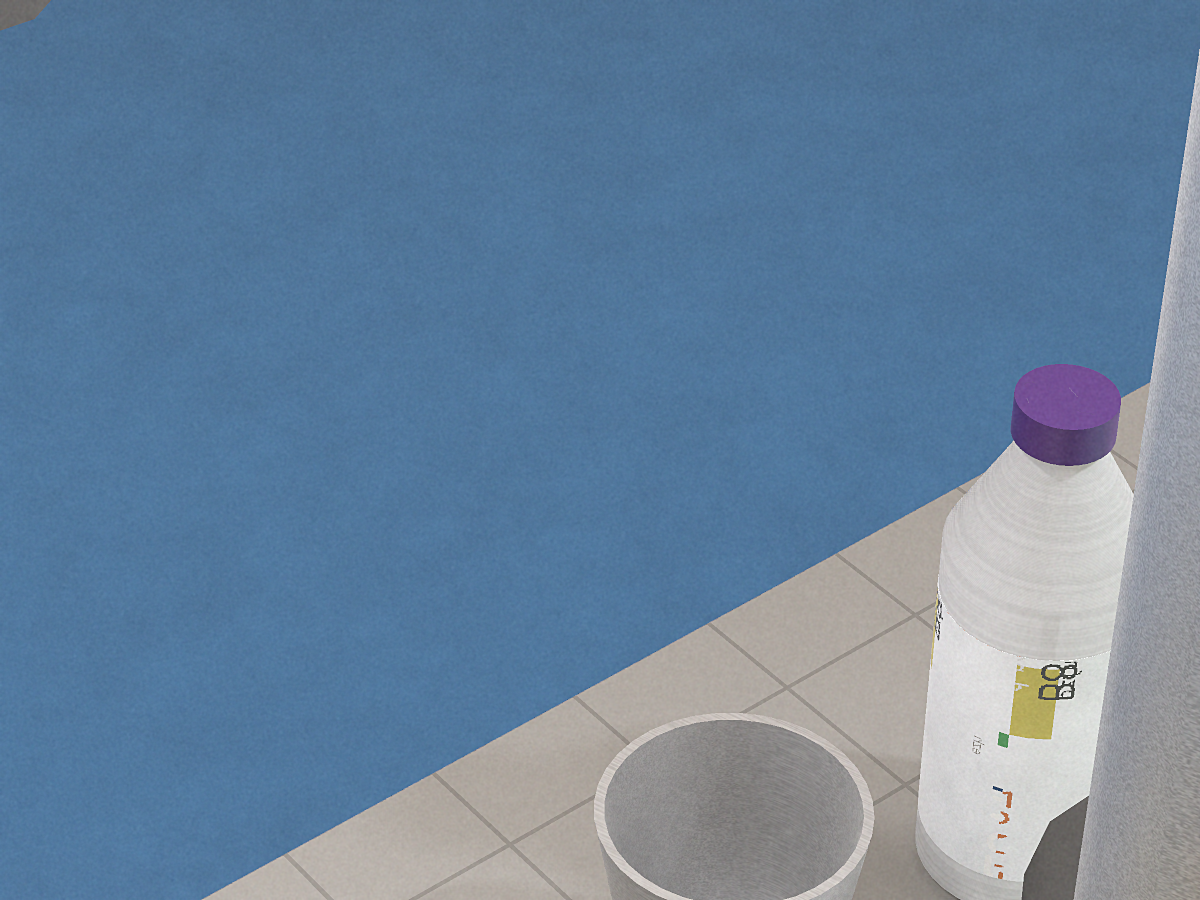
Using depth, how far is the bottle located at <1023, 636> from the spot at <1045, 566> (centimeters)? Answer in a sentence. From the bottle located at <1023, 636> to the spot at <1045, 566> it is 2.3cm.
In this picture, how far from the camera is the bottle located at <1023, 636> (centimeters)? Answer in a sentence. The bottle located at <1023, 636> sits 96.4cm from the camera.
How far from the camera would you say the spot at <928, 619> is (centimeters)? Answer in a sentence. The spot at <928, 619> has a depth from the camera of 114.3cm.
I'm checking: the spot at <1066, 611> further than 200cm from the camera? Return a boolean. false
Ranking the spot at <549, 848> and the spot at <971, 469> by distance from the camera, which comes out farther? Answer in a sentence. For the spot at <549, 848> versus the spot at <971, 469>, the deeper object is the spot at <971, 469>.
Estimate, in the real 3D scene, the distance from the spot at <556, 285> to the spot at <549, 848>. Use centimeters. Answer in a sentence. The distance of the spot at <556, 285> from the spot at <549, 848> is about 129.8cm.
